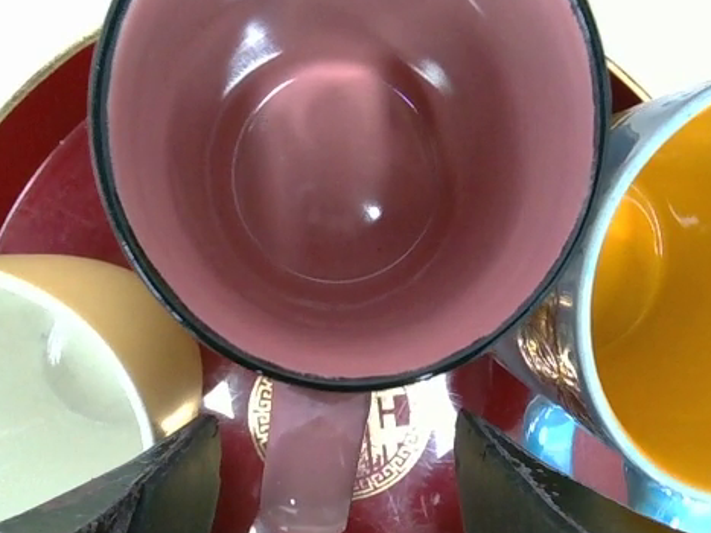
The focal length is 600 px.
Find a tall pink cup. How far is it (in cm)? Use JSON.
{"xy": [347, 163], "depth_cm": 20.6}
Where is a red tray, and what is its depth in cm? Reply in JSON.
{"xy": [20, 195], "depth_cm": 20.6}
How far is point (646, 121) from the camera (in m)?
0.112
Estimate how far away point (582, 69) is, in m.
0.099
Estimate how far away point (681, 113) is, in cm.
10.3
